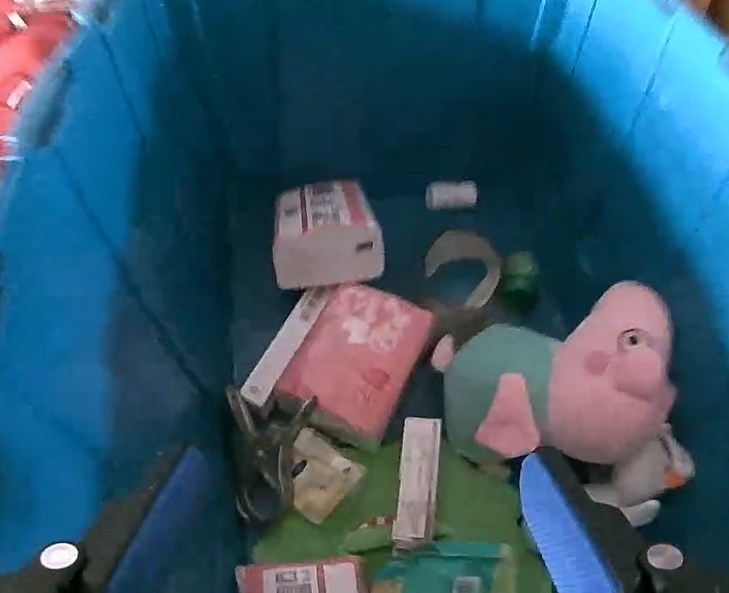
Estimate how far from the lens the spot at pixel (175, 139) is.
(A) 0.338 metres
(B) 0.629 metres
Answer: (A)
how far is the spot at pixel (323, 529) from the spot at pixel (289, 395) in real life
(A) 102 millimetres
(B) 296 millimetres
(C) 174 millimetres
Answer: (A)
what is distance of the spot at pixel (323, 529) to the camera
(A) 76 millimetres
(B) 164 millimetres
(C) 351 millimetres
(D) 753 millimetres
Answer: (C)
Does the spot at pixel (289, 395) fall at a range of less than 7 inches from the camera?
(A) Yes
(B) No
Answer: (B)
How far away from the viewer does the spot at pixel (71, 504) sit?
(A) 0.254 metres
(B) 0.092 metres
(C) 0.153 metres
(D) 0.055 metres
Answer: (C)
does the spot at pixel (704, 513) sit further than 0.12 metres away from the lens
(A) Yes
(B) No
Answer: (A)
